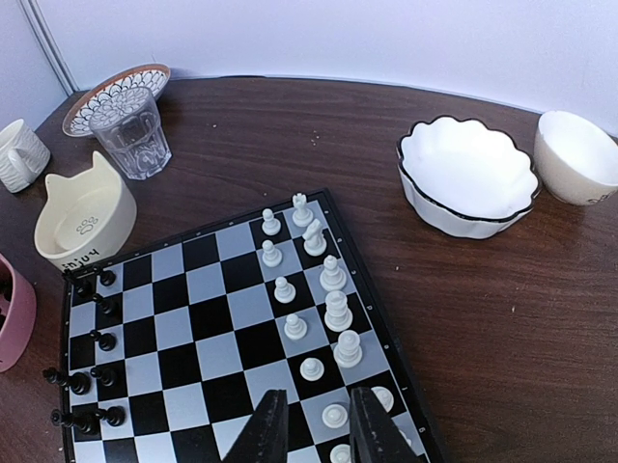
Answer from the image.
Prompt: Where is the black chessman at column 106, row 340 left-right relative to the gripper fingers, and how far?
Response: left: 169 mm

Prompt: Quick check: fingertips to the board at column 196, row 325, along the approach axis, how far?
Response: approximately 120 mm

Prompt: If the hand keeps moving straight where it points, how far until the fingertips are level with the black chessman at column 106, row 340?
Response: approximately 101 mm

